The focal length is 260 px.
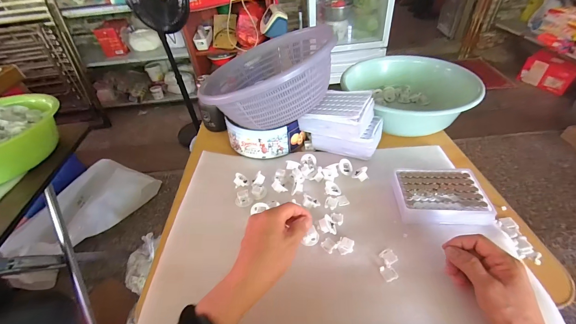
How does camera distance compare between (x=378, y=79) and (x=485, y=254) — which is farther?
(x=378, y=79)

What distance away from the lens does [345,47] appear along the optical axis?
2170 millimetres

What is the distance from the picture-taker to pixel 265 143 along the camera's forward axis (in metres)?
0.539

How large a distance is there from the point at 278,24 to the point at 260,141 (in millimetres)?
1276

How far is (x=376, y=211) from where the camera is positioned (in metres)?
0.440

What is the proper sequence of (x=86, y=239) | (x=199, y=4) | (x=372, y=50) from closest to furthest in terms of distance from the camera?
(x=86, y=239) → (x=199, y=4) → (x=372, y=50)

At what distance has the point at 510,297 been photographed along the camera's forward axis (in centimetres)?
28.0

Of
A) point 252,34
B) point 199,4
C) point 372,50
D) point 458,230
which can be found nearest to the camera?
point 458,230

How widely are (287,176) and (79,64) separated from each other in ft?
6.693

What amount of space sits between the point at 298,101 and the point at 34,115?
0.720m

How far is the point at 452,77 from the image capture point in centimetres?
63.7

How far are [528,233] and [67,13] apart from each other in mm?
2609

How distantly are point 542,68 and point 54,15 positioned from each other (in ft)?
11.685

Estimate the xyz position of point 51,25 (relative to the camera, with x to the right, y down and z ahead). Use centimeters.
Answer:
(-149.0, -86.1, 162.6)

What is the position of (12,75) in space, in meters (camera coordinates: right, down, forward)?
(-1.232, -0.385, 1.156)

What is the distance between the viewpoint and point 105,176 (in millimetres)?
1492

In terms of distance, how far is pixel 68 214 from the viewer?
1.248 metres

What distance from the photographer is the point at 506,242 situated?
0.383 m

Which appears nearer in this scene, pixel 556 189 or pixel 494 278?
pixel 494 278

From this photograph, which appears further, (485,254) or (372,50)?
(372,50)

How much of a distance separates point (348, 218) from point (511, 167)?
172.8 centimetres

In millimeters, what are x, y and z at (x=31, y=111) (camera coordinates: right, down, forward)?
(-681, -135, 687)

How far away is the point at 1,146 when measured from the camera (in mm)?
578
